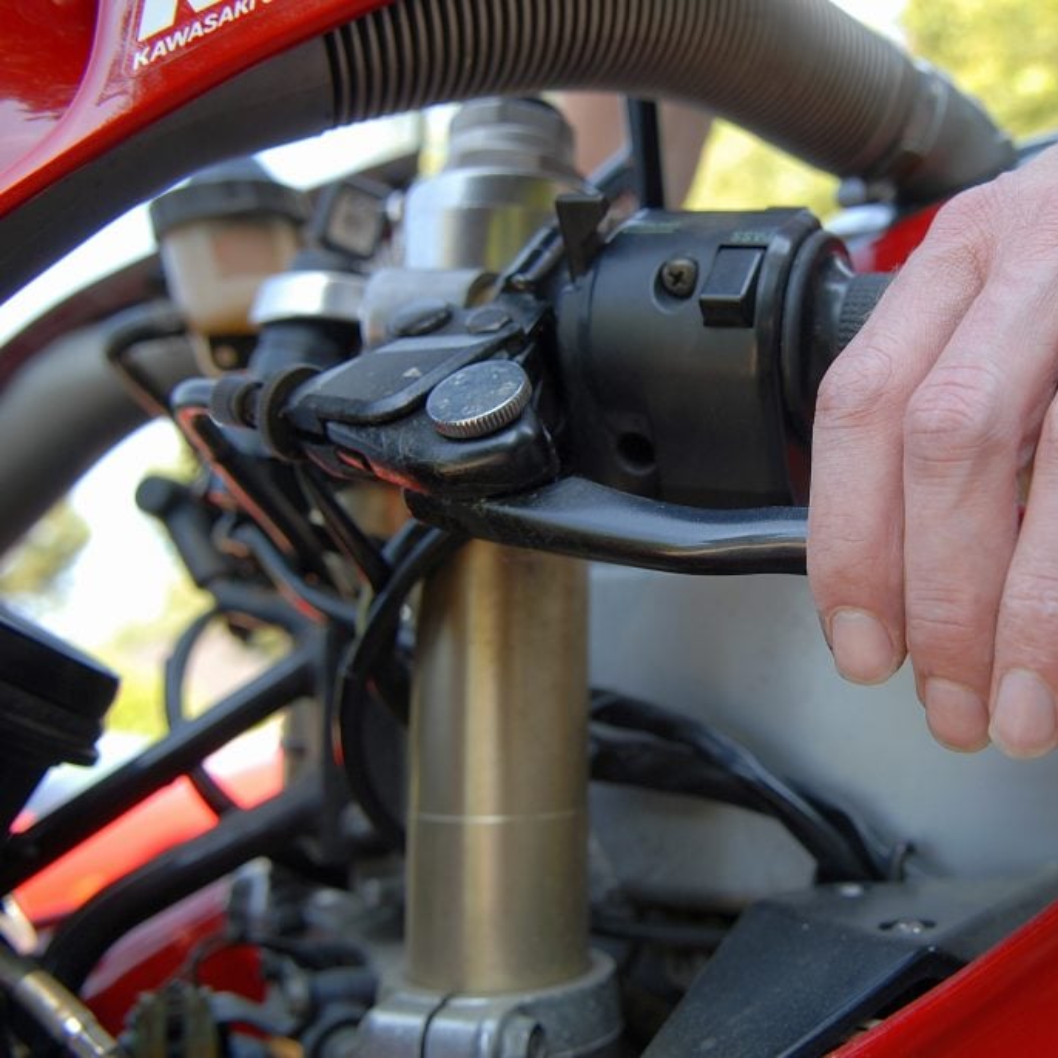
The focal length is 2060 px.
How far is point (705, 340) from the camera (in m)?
0.391
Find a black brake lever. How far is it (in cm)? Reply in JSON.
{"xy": [773, 540], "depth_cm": 35.8}
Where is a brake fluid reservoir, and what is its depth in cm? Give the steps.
Position in the image: (225, 242)
Endpoints: (193, 330), (255, 161)
Apparent span = √((255 - 193)² + (330 - 161)²) = 180 px
True span ≈ 4.7 cm
Distance = focal length × true span / apparent span = 2060 × 4.7 / 180 = 53.8 cm
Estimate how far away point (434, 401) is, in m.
0.379
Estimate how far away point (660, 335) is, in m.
0.396
